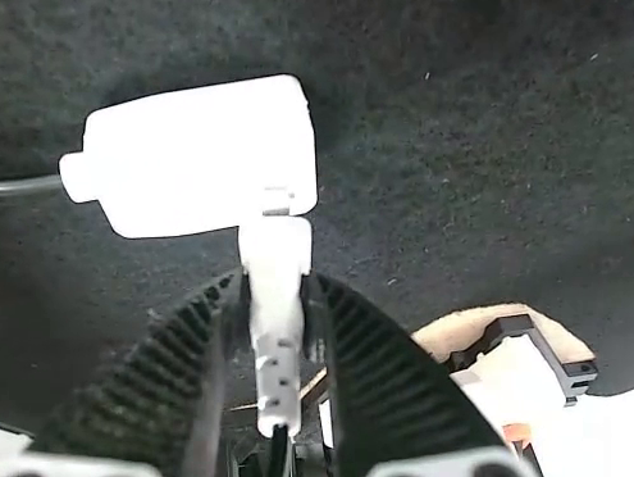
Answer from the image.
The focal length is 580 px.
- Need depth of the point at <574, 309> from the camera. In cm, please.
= 23.2
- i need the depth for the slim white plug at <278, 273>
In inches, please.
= 4.9
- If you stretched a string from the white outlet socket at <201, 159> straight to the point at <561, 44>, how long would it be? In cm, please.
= 8.6
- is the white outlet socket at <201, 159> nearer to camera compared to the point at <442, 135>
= Yes
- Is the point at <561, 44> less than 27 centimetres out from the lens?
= Yes
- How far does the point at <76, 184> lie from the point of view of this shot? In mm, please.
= 127
